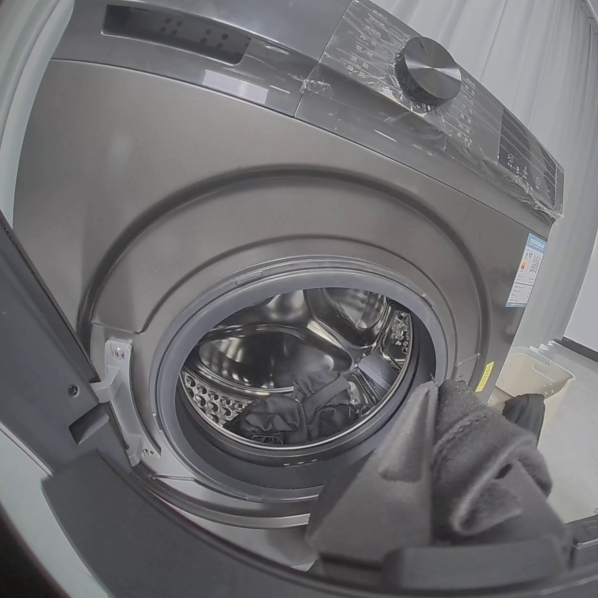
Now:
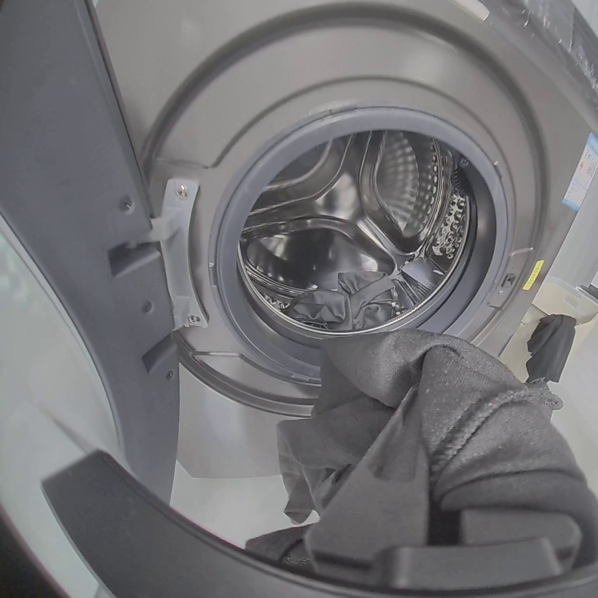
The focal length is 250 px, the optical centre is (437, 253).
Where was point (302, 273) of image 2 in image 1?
[258, 370]
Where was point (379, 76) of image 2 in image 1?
[287, 237]
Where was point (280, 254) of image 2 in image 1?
[232, 356]
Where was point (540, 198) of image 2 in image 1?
[480, 309]
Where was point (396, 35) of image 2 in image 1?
[300, 192]
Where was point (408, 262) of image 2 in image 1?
[365, 356]
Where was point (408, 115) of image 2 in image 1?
[321, 273]
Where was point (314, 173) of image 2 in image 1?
hidden
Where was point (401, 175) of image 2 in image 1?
hidden
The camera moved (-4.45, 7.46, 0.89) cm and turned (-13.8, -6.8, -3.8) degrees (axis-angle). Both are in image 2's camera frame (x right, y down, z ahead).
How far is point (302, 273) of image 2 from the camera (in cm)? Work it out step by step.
Match in image 1: (258, 370)
Lens distortion: too large to triangulate
Depth by eye ≈ 52.0 cm
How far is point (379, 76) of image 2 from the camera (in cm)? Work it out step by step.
Match in image 1: (287, 237)
Lens distortion: too large to triangulate
Depth by eye ≈ 16.3 cm
